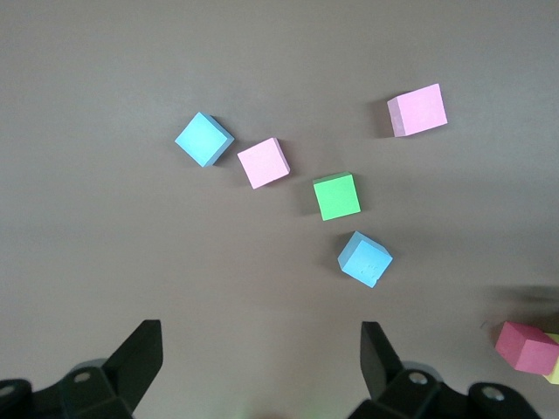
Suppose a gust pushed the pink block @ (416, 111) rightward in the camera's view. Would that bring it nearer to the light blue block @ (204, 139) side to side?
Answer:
no
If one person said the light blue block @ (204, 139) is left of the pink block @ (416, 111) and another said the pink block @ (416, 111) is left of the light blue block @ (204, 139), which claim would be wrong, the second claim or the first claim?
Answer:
the second claim
